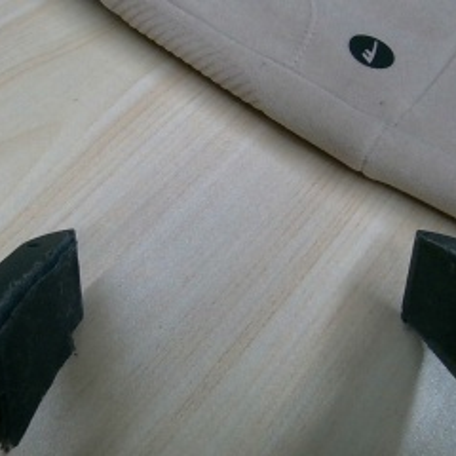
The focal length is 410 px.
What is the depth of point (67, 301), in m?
0.083
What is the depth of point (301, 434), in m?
0.092
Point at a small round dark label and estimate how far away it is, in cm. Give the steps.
Pixel: (371, 52)
Endpoints: (351, 45), (394, 59)
Apparent size = sqrt((394 - 351)**2 + (59 - 45)**2) = 45 px
True size ~ 1.4 cm
Depth = focal length * true size / apparent size = 410 * 1.4 / 45 = 12.8 cm
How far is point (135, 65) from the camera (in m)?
0.145
